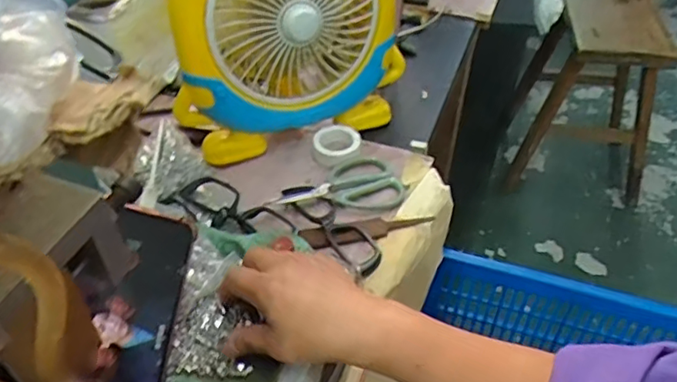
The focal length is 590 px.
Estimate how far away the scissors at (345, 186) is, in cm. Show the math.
Edge pixels: (285, 189), (405, 197)
True span parallel to the image plane ~ 12.9 cm
Span in pixels = sqrt((405 - 285)**2 + (197 - 189)**2) = 120 px
Distance from the camera = focal length * true span / span in pixels = 590 * 12.9 / 120 = 63.4 cm
